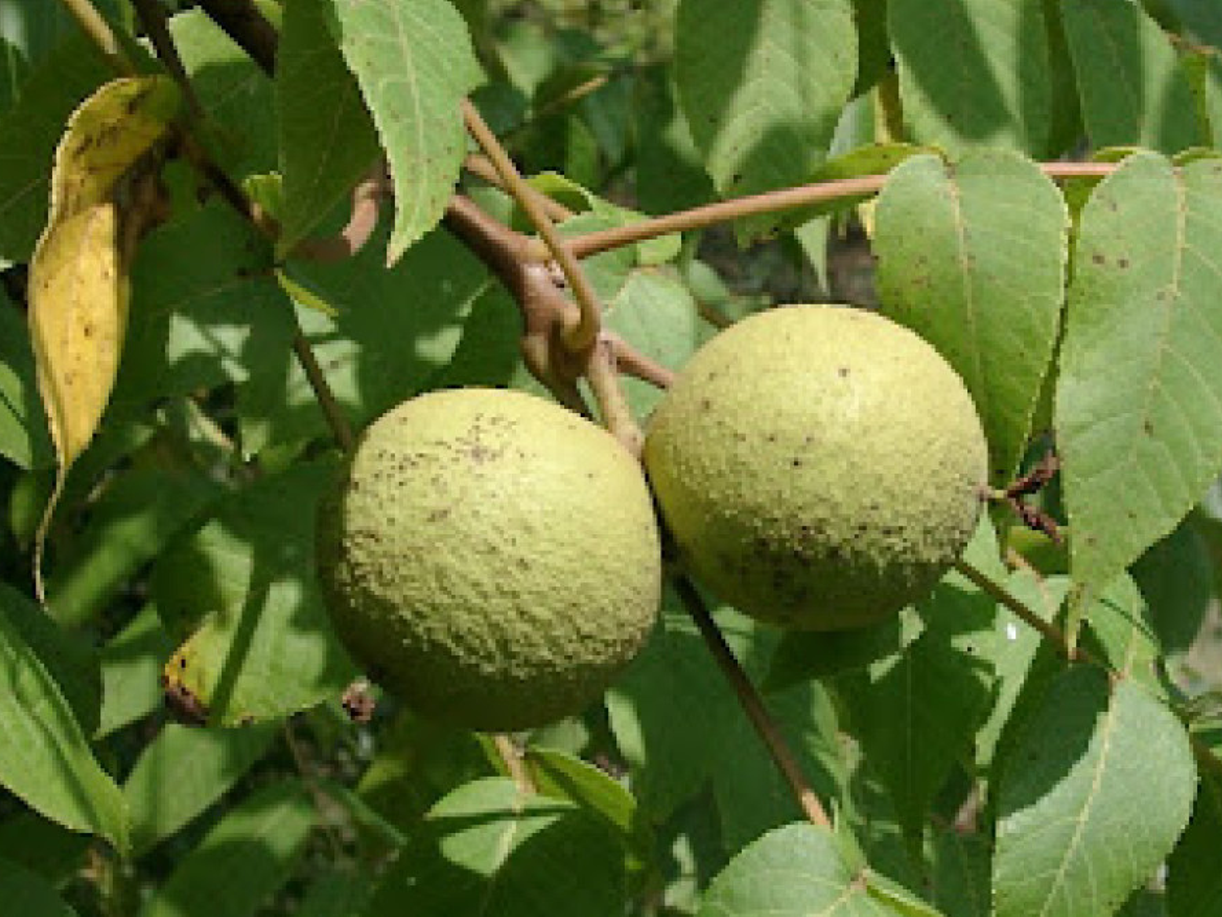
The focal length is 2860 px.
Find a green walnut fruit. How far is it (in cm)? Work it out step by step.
Position in the image: (490, 555)
Opposite edges: (358, 444), (622, 668)
Span in the image = √((622 − 358)² + (668 − 444)²) = 346 px
Actual span ≈ 4.9 cm
Depth = focal length × actual span / span in the image = 2860 × 4.9 / 346 = 40.5 cm
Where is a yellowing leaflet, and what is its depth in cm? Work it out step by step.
Position in the image: (90, 262)
Opposite edges: (36, 585), (119, 80)
Span in the image = √((119 − 36)² + (585 − 80)²) = 512 px
Actual span ≈ 7.6 cm
Depth = focal length × actual span / span in the image = 2860 × 7.6 / 512 = 42.5 cm
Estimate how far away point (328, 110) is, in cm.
43.9
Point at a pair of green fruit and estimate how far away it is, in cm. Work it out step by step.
Position in the image: (571, 517)
Opposite edges: (324, 598), (980, 423)
Span in the image = √((980 − 324)² + (598 − 423)²) = 679 px
Actual span ≈ 9.7 cm
Depth = focal length × actual span / span in the image = 2860 × 9.7 / 679 = 40.9 cm
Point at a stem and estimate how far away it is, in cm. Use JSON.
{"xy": [873, 187], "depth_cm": 46.3}
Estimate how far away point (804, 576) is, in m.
0.415
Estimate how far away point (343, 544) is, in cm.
41.1
